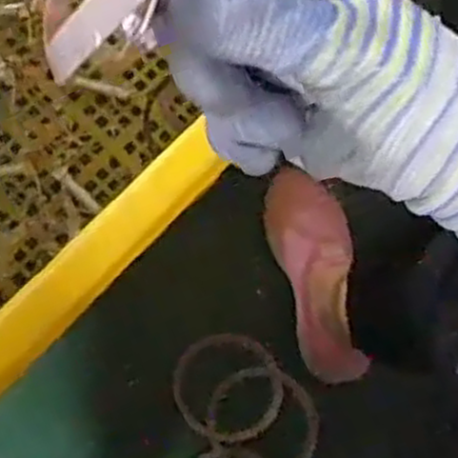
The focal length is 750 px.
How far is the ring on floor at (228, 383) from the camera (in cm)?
78.5
